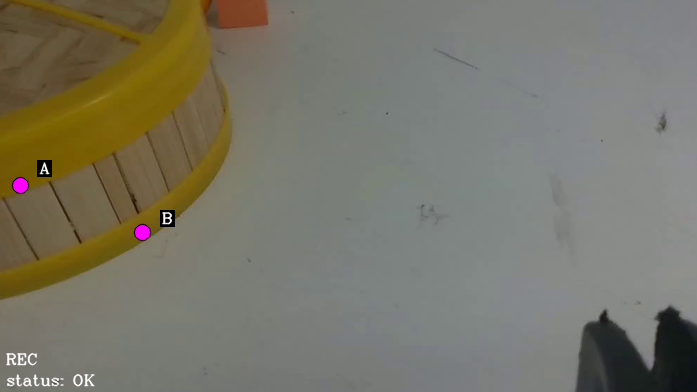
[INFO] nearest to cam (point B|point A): point A
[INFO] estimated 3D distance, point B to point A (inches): 2.5
